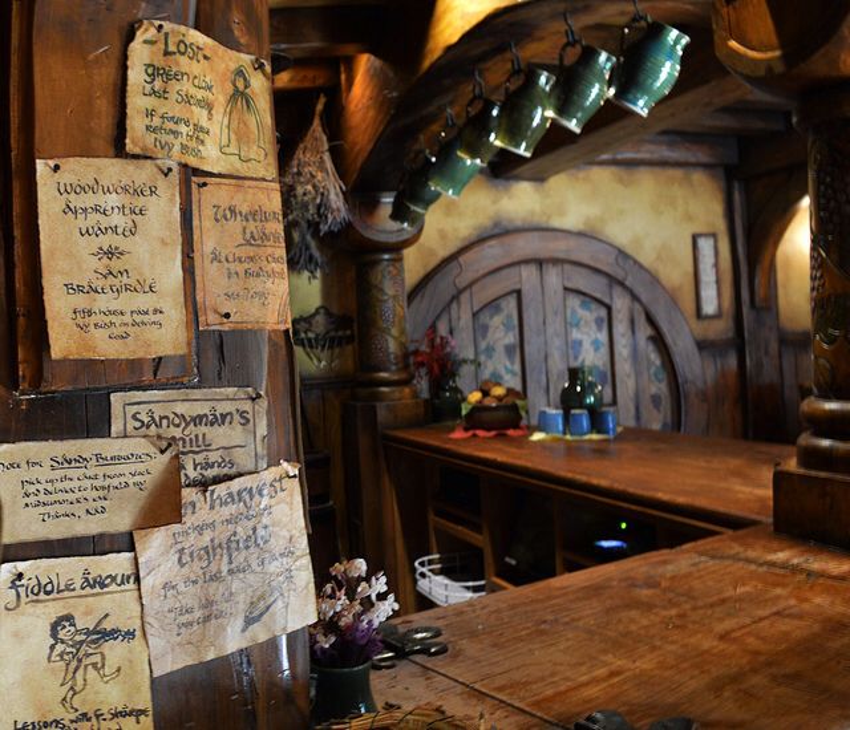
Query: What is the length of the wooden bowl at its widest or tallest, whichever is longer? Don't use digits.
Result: Eighteen centimetres.
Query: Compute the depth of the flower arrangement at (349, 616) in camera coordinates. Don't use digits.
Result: Two hundred centimetres.
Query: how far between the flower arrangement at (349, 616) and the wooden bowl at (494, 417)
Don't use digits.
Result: Two hundred twenty-four centimetres.
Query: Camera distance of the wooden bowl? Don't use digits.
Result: Four hundred twenty centimetres.
